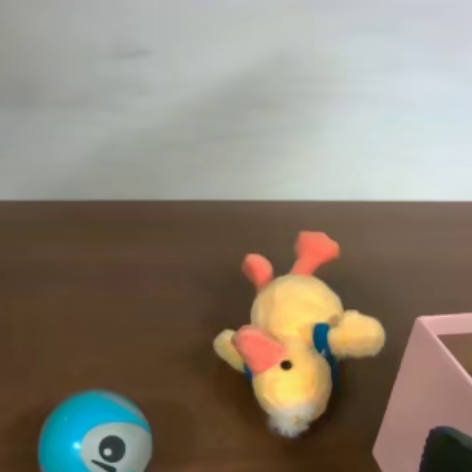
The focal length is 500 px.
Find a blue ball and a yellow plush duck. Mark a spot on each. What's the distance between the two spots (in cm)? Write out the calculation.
Blue ball: pixel (95, 443), depth ≈ 24.0 cm
Yellow plush duck: pixel (304, 333), depth ≈ 32.7 cm
Gap across the image ≈ 12.7 cm
Depth gap = 32.7 - 24.0 = 8.7 cm
Total distance = √(gap across the image² + depth gap²) = √(12.7² + 8.7²) = 15.4 cm
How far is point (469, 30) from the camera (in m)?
0.540
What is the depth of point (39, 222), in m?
0.563
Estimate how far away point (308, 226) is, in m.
0.569
